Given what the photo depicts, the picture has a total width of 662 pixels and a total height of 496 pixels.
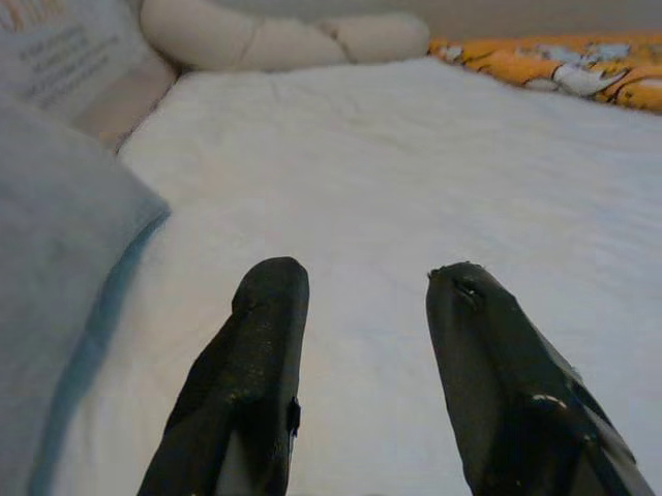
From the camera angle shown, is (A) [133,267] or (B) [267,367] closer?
(B) [267,367]

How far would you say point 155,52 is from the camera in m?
1.026

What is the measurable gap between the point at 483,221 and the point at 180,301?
1.136ft

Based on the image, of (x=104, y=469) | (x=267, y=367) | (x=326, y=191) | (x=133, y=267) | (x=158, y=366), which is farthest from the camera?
(x=326, y=191)

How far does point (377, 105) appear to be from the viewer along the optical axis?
2.808 ft

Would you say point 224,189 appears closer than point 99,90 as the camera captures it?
Yes

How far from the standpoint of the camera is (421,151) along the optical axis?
671 millimetres

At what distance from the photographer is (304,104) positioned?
872 millimetres

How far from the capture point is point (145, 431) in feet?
0.982

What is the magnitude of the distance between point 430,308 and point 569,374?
0.039 metres

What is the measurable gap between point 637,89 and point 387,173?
572 millimetres

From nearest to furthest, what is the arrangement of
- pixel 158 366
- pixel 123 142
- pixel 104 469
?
pixel 104 469 < pixel 158 366 < pixel 123 142

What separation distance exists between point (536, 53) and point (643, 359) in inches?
42.45

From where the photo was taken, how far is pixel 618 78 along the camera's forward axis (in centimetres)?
82.1

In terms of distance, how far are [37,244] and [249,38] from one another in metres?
0.922

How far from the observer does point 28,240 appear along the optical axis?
0.309 meters

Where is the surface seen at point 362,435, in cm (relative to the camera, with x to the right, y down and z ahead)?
(2.0, 12.4, 28.8)

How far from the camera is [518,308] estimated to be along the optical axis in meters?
0.078

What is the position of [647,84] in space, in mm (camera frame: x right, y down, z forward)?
(593, -321, 789)

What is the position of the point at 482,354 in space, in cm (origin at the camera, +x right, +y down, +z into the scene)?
(2.5, 1.7, 7.0)

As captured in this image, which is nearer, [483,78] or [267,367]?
[267,367]

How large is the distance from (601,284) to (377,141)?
42.0 centimetres

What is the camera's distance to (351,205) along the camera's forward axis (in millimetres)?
539
